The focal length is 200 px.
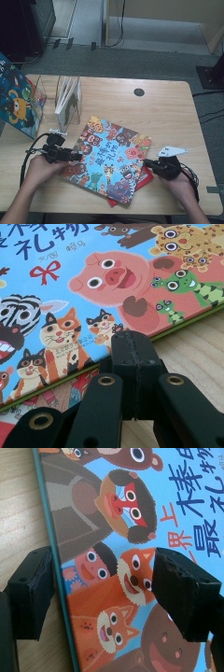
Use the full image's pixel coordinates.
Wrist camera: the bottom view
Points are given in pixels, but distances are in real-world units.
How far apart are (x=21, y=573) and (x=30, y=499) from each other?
0.180ft

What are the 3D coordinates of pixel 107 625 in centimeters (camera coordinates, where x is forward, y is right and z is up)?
(9.6, -0.2, -3.1)

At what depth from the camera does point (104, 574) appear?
0.331 ft

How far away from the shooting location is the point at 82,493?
0.343 feet

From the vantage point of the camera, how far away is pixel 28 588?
6.3 centimetres

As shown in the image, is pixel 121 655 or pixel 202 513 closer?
pixel 121 655

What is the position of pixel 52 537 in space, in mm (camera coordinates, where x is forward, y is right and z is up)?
(93, -28, 11)

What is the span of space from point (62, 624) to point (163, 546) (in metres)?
0.076

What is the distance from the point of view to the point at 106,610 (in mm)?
97

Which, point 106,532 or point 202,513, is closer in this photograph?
point 106,532

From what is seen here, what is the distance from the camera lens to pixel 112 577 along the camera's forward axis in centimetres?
10.3

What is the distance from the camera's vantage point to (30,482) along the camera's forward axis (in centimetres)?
10.6

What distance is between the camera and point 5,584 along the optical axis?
0.301ft

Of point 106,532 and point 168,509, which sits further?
point 168,509

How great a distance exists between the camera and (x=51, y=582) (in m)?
0.085

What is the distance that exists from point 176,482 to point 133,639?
11.7 cm

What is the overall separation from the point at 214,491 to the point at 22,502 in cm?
15.5

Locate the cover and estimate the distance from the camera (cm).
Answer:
[165,518], 13.8 cm
